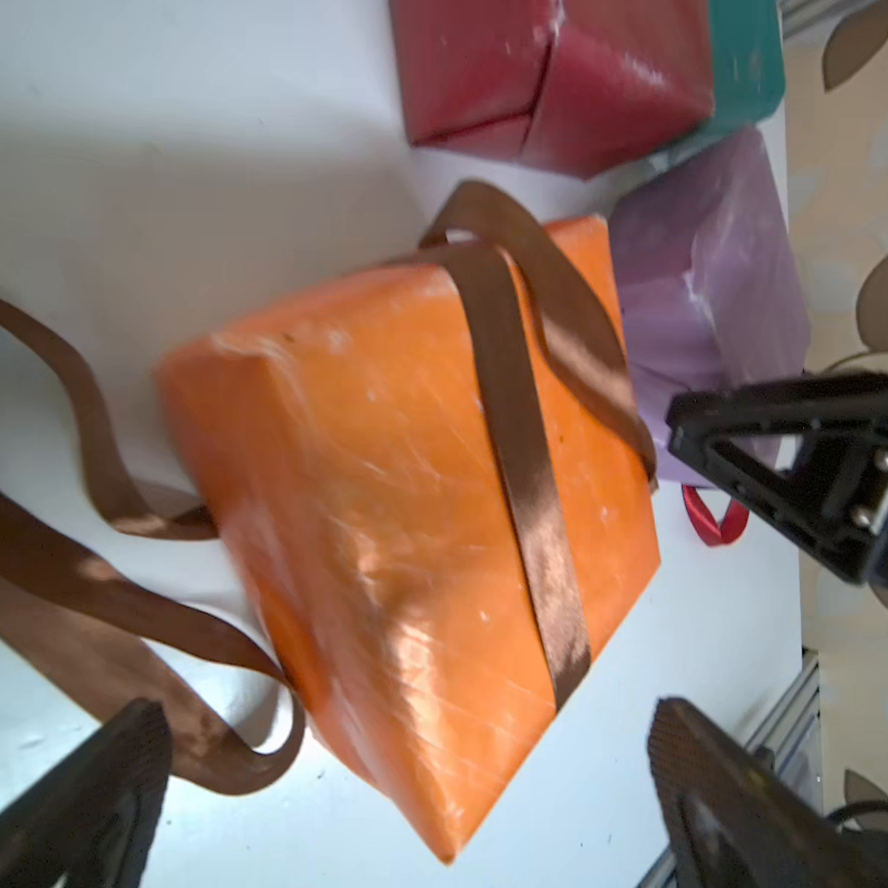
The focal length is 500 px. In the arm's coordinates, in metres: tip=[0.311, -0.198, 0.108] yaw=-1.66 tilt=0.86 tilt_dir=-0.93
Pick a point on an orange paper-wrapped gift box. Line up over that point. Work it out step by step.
Orange paper-wrapped gift box: pixel (379, 462)
Where the gripper would land: (233, 623)
Offset right in the image ≈ 0.001 m
Offset up in the image ≈ 0.047 m
Image right, in the arm's axes = (cos(yaw), sin(yaw)) = (cos(-1.66), sin(-1.66)) = (-0.089, -0.996)
Image up, in the arm's axes = (-sin(yaw), cos(yaw)) = (0.996, -0.089)
Move = offset right × image right + offset up × image up = 0.001 × (-0.089, -0.996) + 0.047 × (0.996, -0.089) = (0.047, -0.005) m
Goal = tip + move = (0.311, -0.198) + (0.047, -0.005) = (0.358, -0.203) m
Length of the move = √(0.047² + (-0.005)²) = 0.047 m
Already lined up (within 0.02 m)? 0.047 ≥ 0.02, so no
